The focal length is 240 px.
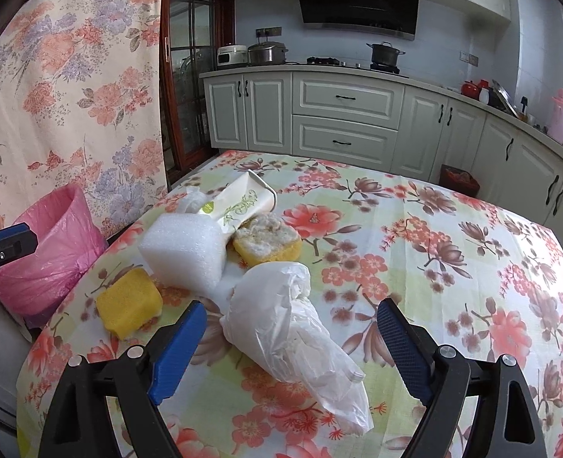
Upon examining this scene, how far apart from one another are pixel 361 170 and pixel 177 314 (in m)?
0.379

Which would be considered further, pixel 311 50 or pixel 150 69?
pixel 311 50

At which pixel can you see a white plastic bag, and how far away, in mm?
(291, 325), 136 mm

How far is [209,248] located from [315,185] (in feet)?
0.740

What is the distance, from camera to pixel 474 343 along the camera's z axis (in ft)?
0.504

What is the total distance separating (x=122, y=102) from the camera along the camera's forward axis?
46.3 cm

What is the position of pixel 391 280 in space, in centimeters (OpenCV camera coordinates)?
(11.3, 5.3, 22.4)

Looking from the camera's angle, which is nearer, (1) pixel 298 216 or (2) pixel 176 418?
(2) pixel 176 418

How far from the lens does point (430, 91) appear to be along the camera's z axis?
107.5cm

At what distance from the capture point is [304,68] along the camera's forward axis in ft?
4.266

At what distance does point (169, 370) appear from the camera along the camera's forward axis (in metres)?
0.069

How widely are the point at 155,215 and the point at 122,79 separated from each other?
44.8 cm

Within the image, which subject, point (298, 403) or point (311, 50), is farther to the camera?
point (311, 50)

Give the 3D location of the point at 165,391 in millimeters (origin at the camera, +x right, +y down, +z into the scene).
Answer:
(-41, 55, 61)

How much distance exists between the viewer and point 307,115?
151.6 centimetres

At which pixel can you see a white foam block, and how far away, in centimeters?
(187, 252), 18.4 centimeters

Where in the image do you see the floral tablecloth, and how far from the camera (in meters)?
[426,256], 0.247 meters

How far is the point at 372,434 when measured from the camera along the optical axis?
4.48 inches

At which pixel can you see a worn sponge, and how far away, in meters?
[268, 244], 0.235 meters

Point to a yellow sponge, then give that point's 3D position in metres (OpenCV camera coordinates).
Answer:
(128,306), at (-0.140, 0.068, 0.176)

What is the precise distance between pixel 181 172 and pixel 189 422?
6.617 feet

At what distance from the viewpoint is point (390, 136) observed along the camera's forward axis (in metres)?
1.369

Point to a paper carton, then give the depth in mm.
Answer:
(241, 207), 261 mm
